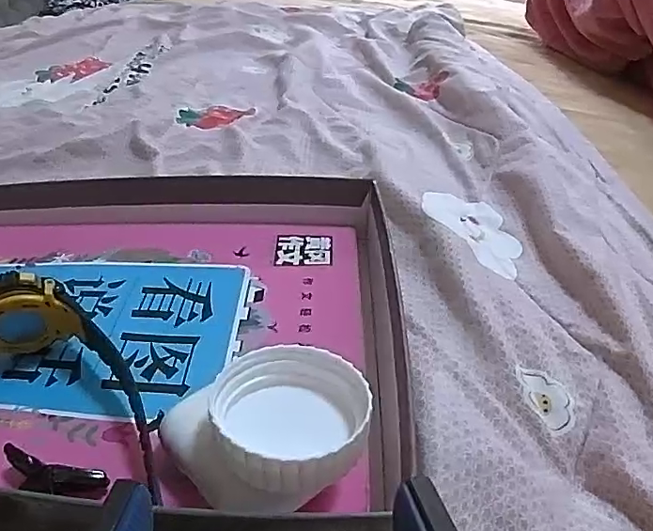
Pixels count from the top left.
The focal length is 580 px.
Relative to the camera, pixel (262, 523) sits at a depth of 14.7 cm.
Of pixel (525, 345) and pixel (537, 281), the shallower in depth is pixel (525, 345).
The picture puts pixel (480, 345) at a depth of 26.3 cm.
The actual distance between pixel (525, 345) and pixel (537, 281) is close to 7.4 cm.
The straight-line distance between pixel (480, 345) and pixel (435, 435) is 7.3 cm.
